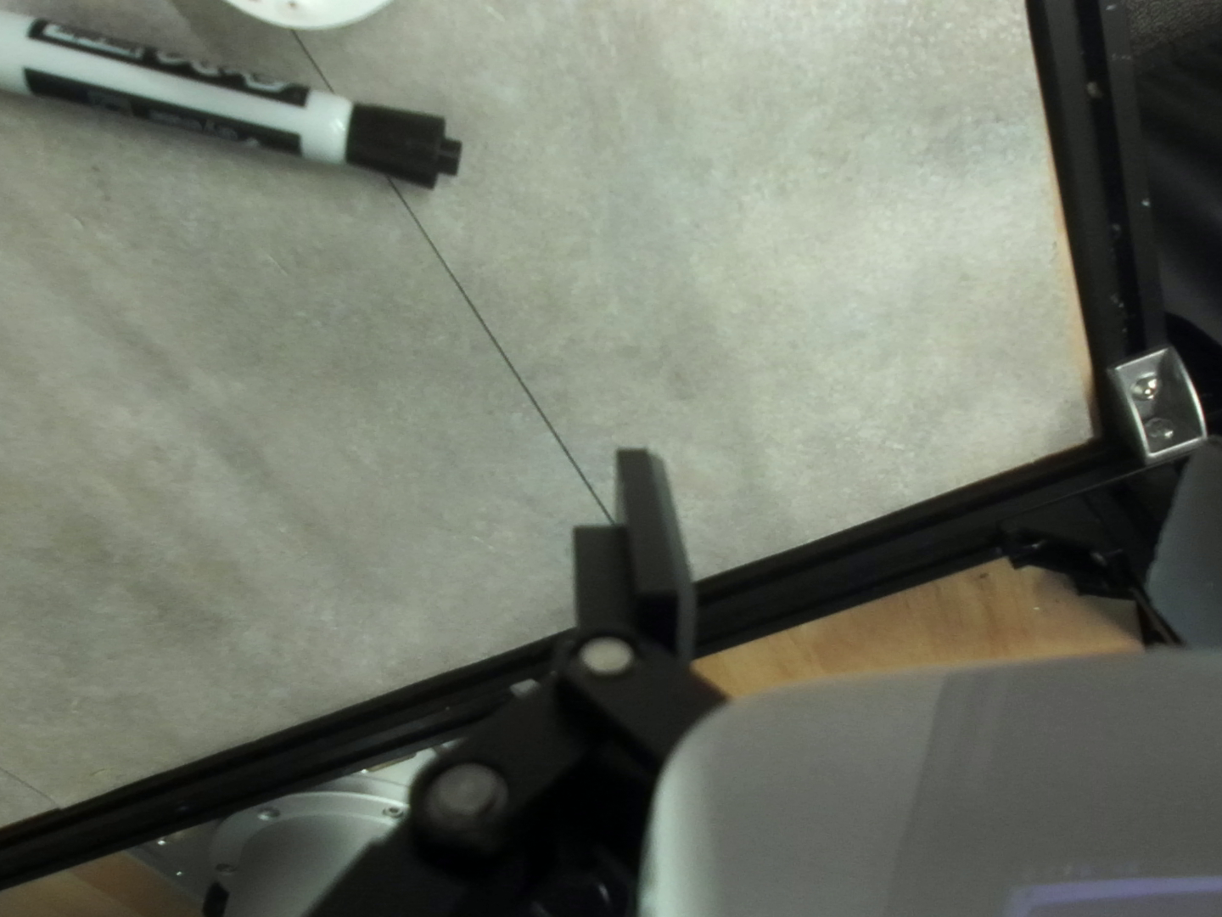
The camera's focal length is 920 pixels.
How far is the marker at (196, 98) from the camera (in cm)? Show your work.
Real size ≈ 1.6 cm
Endpoints: (189, 130), (205, 64)
Apparent size = sqrt((205 - 189)^2 + (130 - 64)^2) = 68 px
Distance from the camera = focal length * real size / apparent size = 920 * 1.6 / 68 = 21.6 cm
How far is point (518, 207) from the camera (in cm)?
25.1
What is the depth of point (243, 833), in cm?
42.0
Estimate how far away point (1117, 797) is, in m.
0.070
